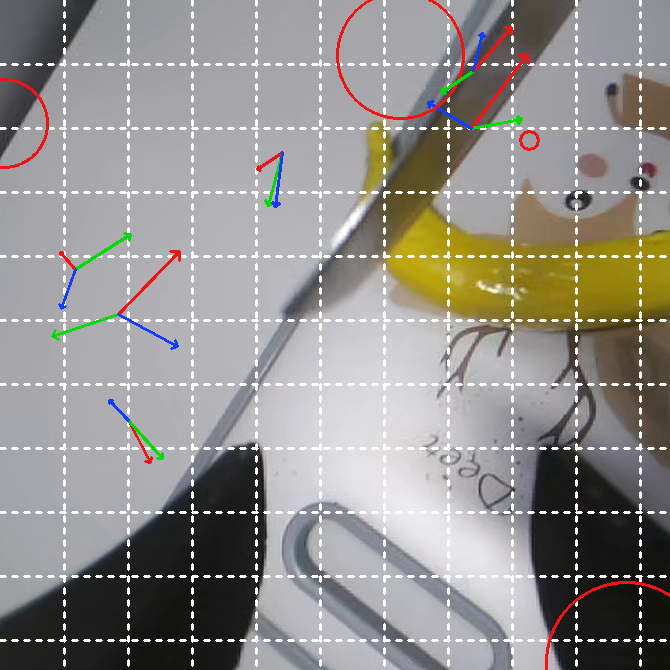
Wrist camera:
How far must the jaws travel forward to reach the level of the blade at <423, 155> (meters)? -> It's 0.226 m.
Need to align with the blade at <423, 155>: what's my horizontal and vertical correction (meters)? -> Adjust 0.014 m right and 0.029 m up.
